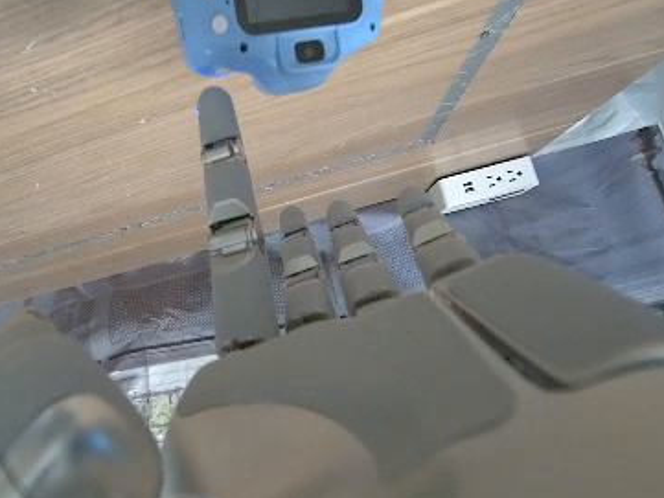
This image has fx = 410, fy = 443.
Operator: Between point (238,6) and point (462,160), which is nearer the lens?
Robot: Point (238,6) is in front.
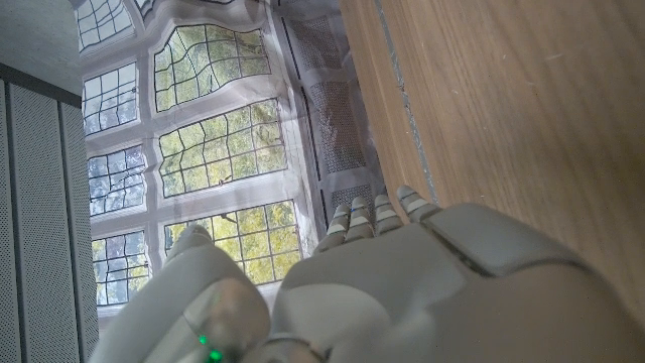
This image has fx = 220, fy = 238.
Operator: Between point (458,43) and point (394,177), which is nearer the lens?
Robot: Point (458,43) is in front.
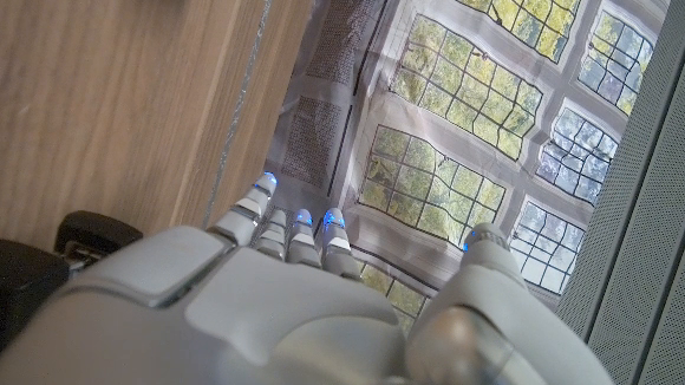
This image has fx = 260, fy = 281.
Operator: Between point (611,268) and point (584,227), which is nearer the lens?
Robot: Point (584,227) is in front.
